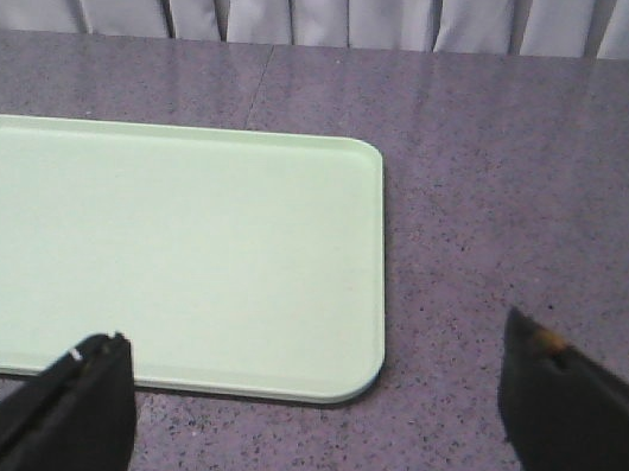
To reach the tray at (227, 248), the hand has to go left.
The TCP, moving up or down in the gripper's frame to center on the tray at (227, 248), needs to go 9.7 centimetres down.
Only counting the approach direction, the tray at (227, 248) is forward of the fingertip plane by 27.5 centimetres.
